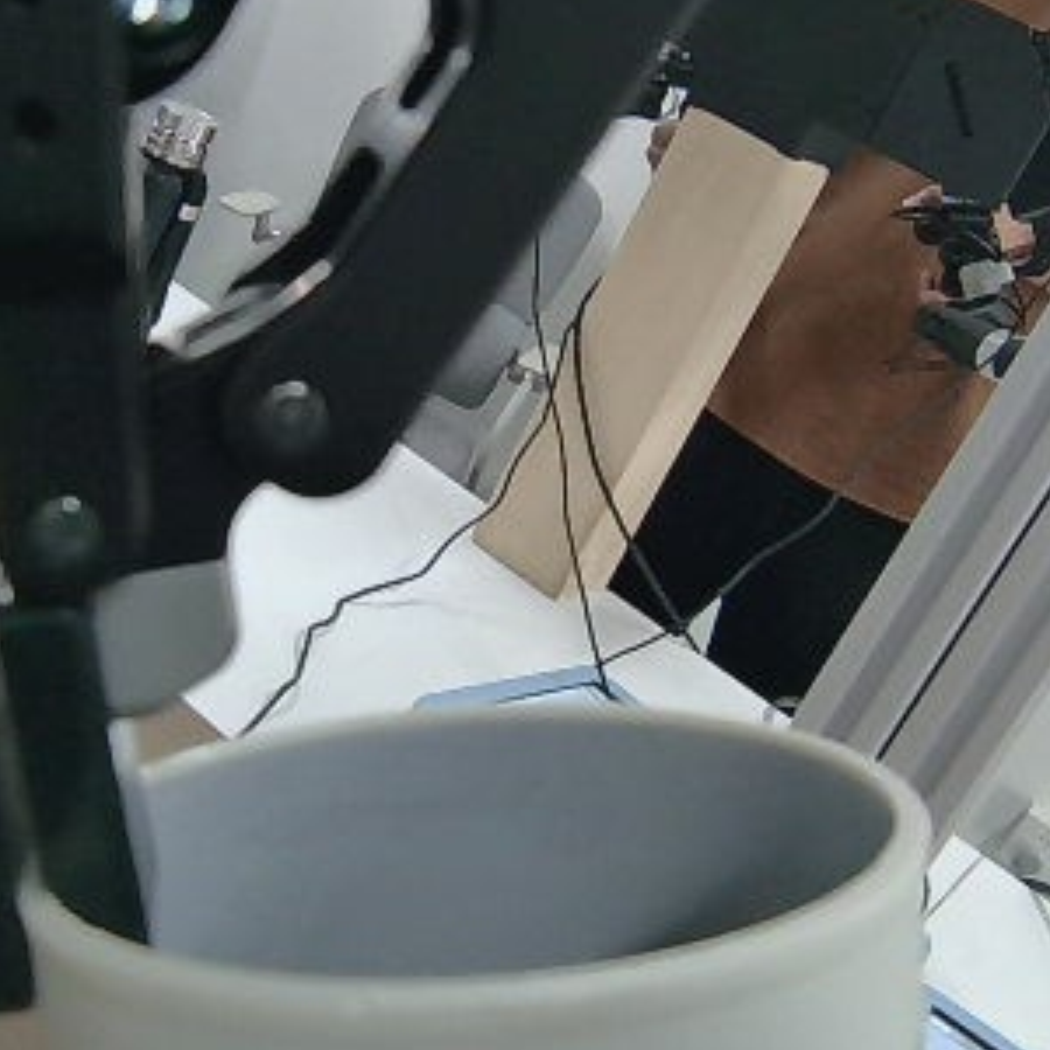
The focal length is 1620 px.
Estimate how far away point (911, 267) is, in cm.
154.0
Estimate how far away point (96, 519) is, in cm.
13.1
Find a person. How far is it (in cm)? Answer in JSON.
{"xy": [866, 358], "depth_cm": 156.0}
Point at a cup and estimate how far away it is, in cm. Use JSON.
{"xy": [509, 1037], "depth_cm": 11.9}
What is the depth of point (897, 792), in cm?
15.5
